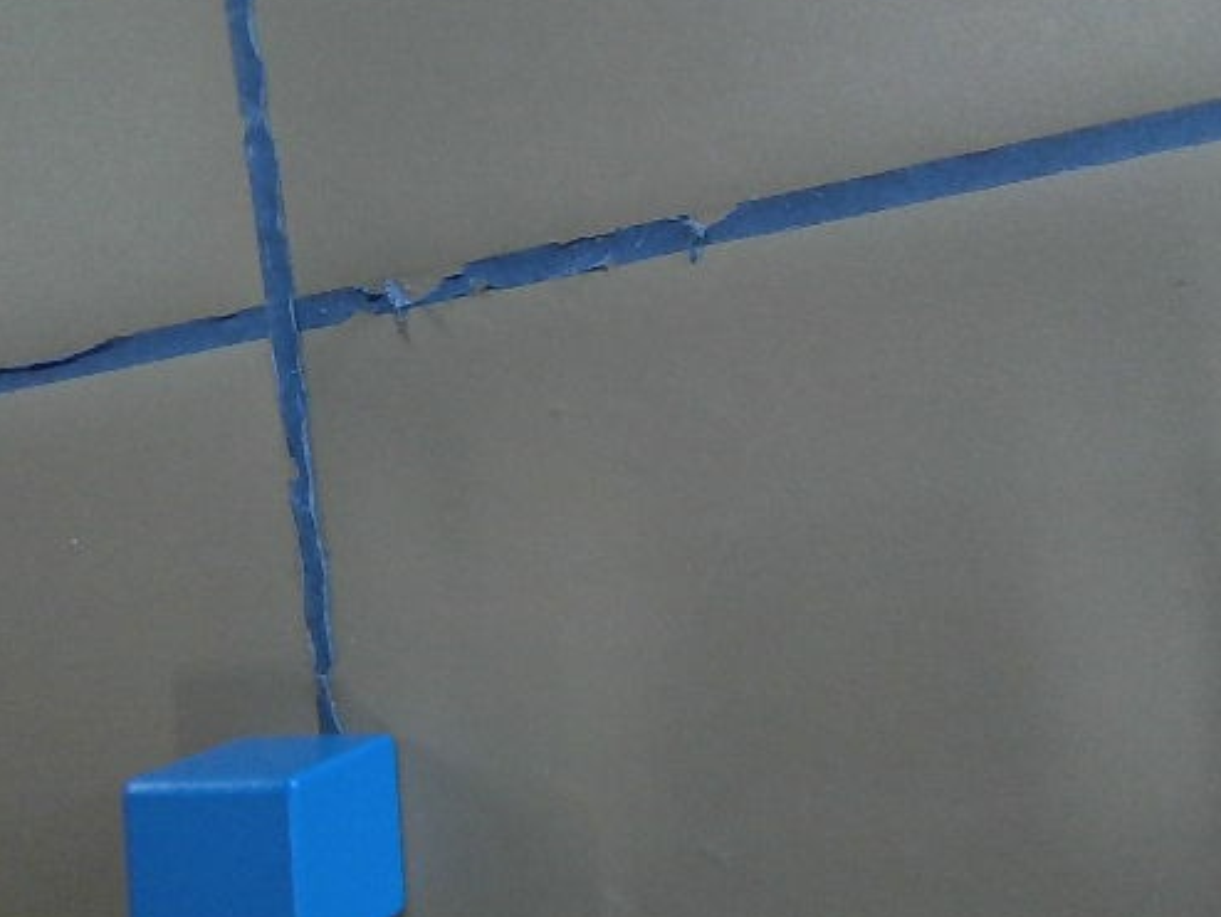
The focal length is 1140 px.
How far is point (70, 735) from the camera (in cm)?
34.9
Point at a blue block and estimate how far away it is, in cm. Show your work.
Pixel: (265, 863)
Edges: (127, 857), (401, 857)
Size in pixels = 401 - 127 = 274 px
Actual size ≈ 6.9 cm
Depth = focal length × actual size / size in pixels = 1140 × 6.9 / 274 = 28.7 cm
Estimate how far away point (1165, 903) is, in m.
0.278
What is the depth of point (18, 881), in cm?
35.2
